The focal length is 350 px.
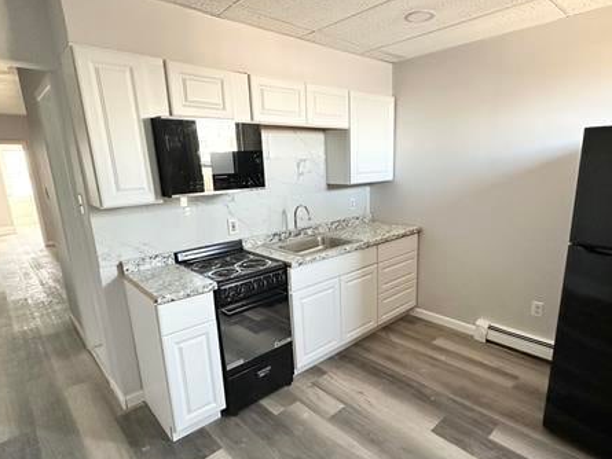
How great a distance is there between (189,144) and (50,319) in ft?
9.90

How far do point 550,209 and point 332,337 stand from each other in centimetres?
189

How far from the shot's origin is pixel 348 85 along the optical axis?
309 cm

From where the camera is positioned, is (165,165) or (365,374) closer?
(165,165)

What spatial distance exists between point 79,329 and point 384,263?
2.96m

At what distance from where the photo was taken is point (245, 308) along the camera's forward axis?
2161 mm

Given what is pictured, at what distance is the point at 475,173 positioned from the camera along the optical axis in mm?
2812

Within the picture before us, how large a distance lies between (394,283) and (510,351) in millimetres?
1120

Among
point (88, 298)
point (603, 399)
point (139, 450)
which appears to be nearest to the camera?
point (603, 399)

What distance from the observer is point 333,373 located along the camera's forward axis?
8.58 feet

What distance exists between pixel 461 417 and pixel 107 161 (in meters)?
2.56

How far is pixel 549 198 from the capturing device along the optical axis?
7.85 feet

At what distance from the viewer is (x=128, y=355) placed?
2346 mm

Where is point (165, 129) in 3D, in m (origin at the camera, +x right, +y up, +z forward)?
(-0.78, 0.55, 2.09)

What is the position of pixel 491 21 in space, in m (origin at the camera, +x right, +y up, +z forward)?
(1.26, 1.39, 2.32)

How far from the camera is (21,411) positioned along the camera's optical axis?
8.04ft

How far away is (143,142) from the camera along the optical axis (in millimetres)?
2109

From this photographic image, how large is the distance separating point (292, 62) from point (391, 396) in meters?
2.56

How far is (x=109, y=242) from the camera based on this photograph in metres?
2.21

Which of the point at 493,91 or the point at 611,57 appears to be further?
the point at 493,91

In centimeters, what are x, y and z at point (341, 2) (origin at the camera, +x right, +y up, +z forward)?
(22, 131, 209)

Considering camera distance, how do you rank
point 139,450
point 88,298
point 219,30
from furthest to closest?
point 88,298, point 219,30, point 139,450

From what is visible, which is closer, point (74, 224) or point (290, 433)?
point (290, 433)
